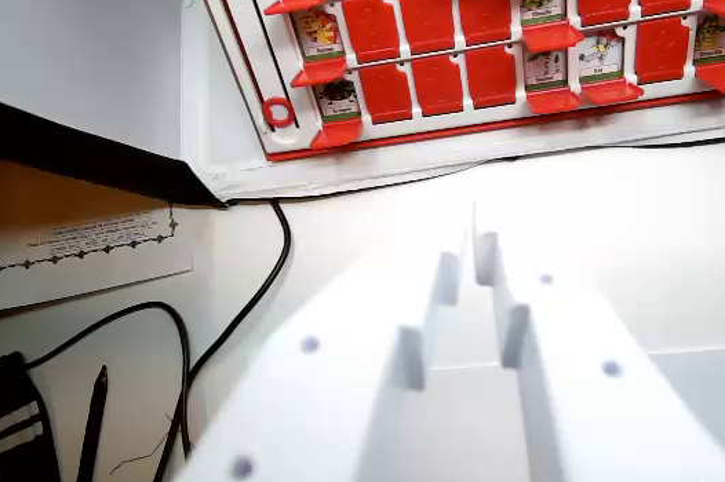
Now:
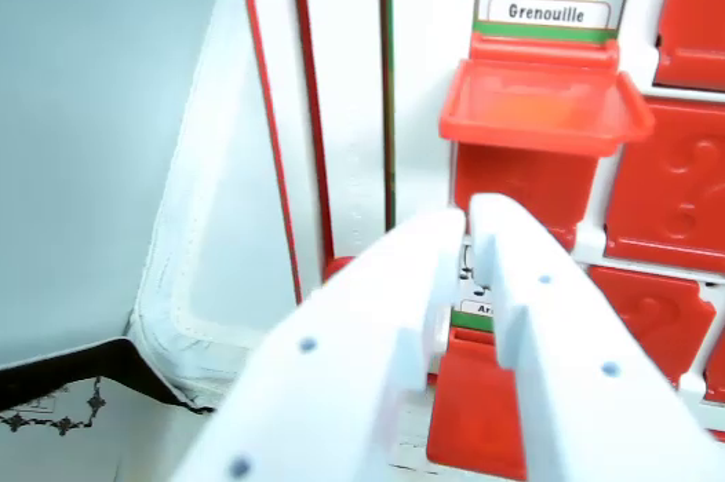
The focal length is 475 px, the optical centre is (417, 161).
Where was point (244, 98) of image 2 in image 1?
[208, 63]
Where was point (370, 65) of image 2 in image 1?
[253, 11]
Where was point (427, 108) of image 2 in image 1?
[276, 20]
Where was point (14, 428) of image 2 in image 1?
[134, 246]
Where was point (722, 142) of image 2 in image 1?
[371, 7]
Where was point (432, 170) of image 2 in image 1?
[286, 46]
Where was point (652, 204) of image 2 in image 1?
[363, 36]
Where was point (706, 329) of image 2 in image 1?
[407, 81]
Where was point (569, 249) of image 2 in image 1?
[346, 63]
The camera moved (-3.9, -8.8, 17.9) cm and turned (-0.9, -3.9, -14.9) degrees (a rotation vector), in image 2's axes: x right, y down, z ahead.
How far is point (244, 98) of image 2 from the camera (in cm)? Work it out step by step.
Same point in image 1: (208, 63)
Lens distortion: small
Without the rotation = (208, 63) rotated by (0.9, 3.9, 14.9) degrees = (277, 12)
Shift in y = 12 − 98 = -86 px
Pixels from centre = 12 − 161 = -149 px
Depth = (focal length × move down − pixels from centre × move ahead) ÷ shift = (475 × (-8.8) − (-149) × 17.9) ÷ (-86) = (-4180 − (-2667.1)) ÷ (-86) = -1512.9 ÷ (-86) = 17.6 cm
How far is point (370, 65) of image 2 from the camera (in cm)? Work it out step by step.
Same point in image 1: (253, 11)
Lens distortion: small
Without the rotation = (253, 11) rotated by (0.9, 3.9, 14.9) degrees = (331, -27)
Shift in y = -27 − 65 = -92 px
Pixels from centre = -27 − 161 = -188 px
Depth = (focal length × move down − pixels from centre × move ahead) ÷ shift = (475 × (-8.8) − (-188) × 17.9) ÷ (-92) = (-4180 − (-3365.2)) ÷ (-92) = -814.8 ÷ (-92) = 8.9 cm
